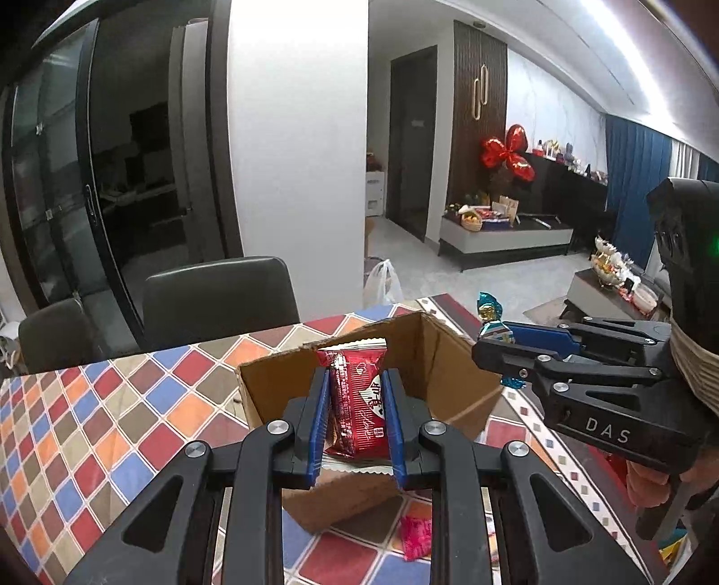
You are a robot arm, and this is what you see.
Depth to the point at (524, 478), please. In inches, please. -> 2 in
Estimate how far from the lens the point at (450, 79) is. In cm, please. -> 173 cm
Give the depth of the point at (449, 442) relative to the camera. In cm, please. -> 7 cm
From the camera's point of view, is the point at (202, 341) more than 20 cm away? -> Yes
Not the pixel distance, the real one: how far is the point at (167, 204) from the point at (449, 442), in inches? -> 128 in
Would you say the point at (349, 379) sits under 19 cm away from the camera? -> Yes
